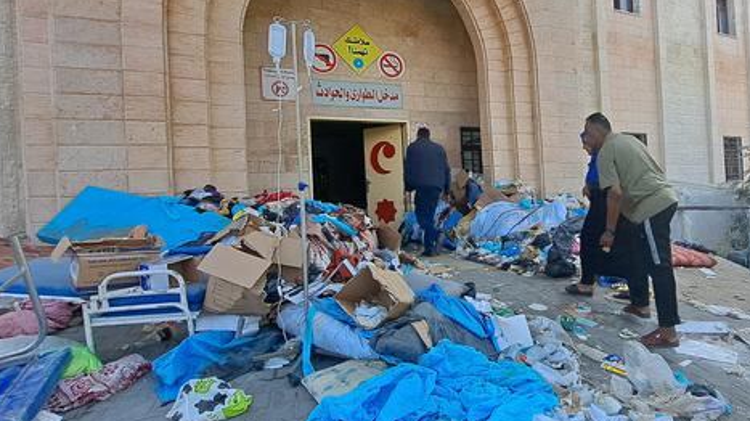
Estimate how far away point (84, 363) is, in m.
3.12
